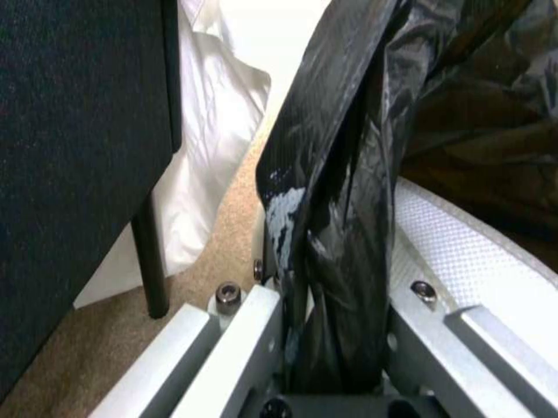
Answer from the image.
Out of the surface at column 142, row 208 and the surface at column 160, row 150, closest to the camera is the surface at column 160, row 150.
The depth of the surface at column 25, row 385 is 29.9 centimeters.
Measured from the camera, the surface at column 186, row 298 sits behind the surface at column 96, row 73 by 25.0 centimeters.
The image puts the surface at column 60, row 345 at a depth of 32.5 centimeters.
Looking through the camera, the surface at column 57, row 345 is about 32.4 centimeters away.
